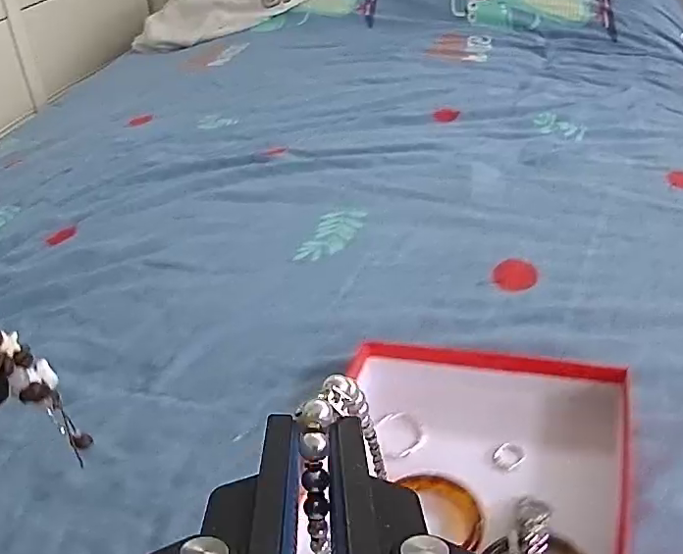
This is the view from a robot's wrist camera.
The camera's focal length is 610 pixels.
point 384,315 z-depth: 53.0 centimeters
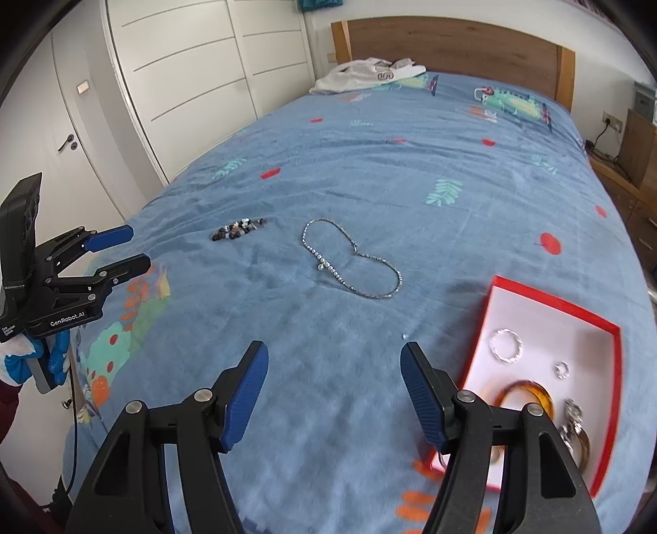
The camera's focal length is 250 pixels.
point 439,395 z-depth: 7.2 centimeters
